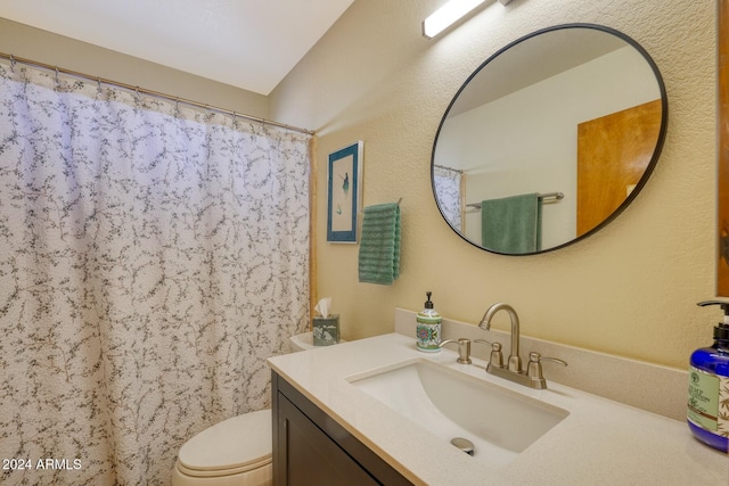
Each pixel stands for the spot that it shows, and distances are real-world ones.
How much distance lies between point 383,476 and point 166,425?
139 centimetres

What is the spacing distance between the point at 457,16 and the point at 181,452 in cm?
184

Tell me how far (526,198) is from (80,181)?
1659 millimetres

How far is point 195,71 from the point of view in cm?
222

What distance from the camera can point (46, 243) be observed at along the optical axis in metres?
1.19

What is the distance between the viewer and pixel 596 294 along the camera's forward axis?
73 centimetres

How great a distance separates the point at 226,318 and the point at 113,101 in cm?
108

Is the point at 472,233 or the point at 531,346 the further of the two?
the point at 472,233

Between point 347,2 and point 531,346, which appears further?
point 347,2

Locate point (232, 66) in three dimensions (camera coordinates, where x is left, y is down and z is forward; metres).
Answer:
(0.92, -1.24, 2.14)

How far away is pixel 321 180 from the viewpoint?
5.99 feet

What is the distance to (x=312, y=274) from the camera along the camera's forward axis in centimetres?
186

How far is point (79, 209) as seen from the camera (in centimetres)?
125

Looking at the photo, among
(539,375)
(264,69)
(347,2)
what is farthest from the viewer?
(264,69)

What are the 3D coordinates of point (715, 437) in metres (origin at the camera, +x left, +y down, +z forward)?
(-0.56, 0.31, 0.49)

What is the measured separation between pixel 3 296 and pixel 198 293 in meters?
0.64

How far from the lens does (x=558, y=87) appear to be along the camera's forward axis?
80 centimetres

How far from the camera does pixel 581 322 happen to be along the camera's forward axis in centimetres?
75

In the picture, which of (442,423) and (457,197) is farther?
(457,197)

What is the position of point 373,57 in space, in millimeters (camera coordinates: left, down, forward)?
(-40, -873, 1435)

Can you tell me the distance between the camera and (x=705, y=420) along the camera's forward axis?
19.5 inches

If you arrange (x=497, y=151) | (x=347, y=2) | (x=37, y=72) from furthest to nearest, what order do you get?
(x=347, y=2)
(x=37, y=72)
(x=497, y=151)

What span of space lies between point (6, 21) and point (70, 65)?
0.31 metres
